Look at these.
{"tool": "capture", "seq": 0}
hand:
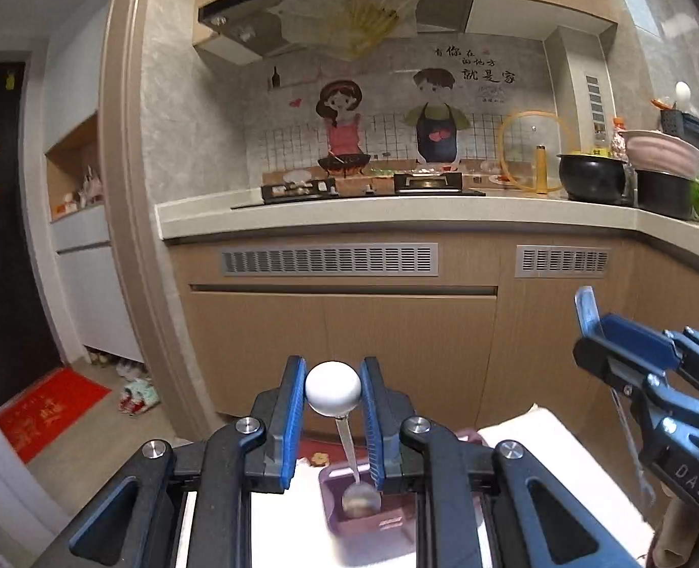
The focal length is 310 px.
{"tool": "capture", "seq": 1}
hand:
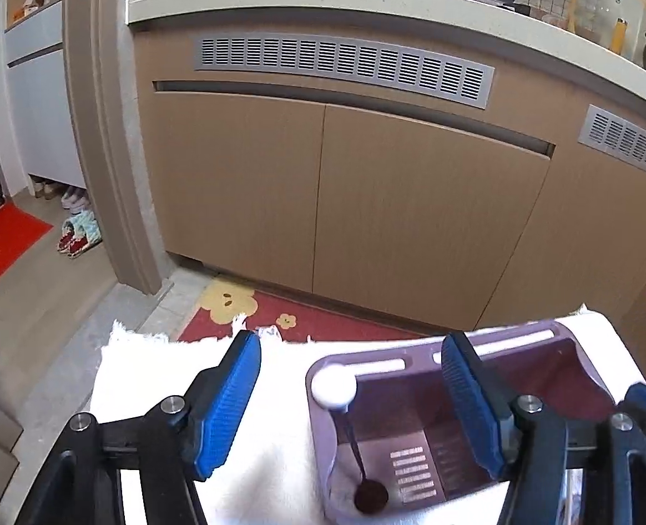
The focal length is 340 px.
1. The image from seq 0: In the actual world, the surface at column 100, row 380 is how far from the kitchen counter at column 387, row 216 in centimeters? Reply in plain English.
Approximately 183.5 cm.
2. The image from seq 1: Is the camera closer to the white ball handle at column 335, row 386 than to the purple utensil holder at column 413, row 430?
Yes
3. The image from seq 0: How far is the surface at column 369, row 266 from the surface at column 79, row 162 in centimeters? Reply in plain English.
About 200.3 cm.
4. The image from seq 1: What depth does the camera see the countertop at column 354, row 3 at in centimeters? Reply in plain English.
Estimated at 44.2 cm.
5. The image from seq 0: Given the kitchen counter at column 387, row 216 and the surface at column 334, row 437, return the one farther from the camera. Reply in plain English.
The surface at column 334, row 437 is deeper.
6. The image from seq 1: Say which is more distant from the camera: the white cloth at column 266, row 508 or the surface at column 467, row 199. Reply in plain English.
The surface at column 467, row 199, by depth.
